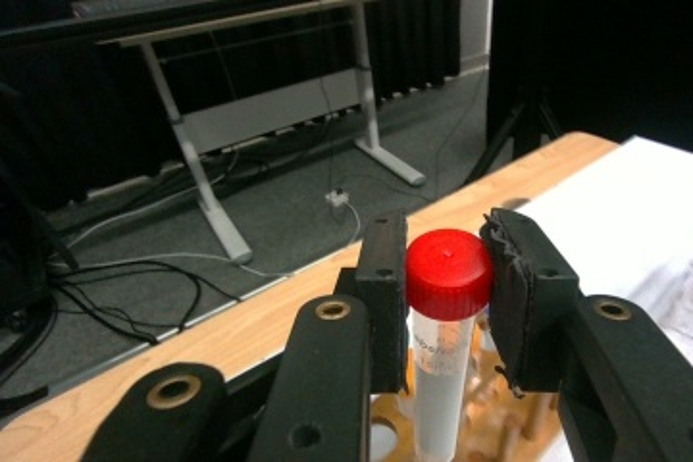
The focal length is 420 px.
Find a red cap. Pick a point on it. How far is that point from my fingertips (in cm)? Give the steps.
Where the fingertips would meet: pixel (443, 259), depth ≈ 11.4 cm
Red cap: pixel (449, 270), depth ≈ 8.9 cm
Ahead = object depth - fingertip depth = 8.9 - 11.4 = -2.5 cm
Right of the fingertips ≈ -0.1 cm
Down from the fingertips ≈ 0.1 cm
Total distance = √(ahead² + right² + down²) = √((-2.5)² + (-0.1)² + 0.1²) = 2.5 cm
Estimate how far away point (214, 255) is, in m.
1.449
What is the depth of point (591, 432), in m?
0.066
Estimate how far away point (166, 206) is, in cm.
172.5
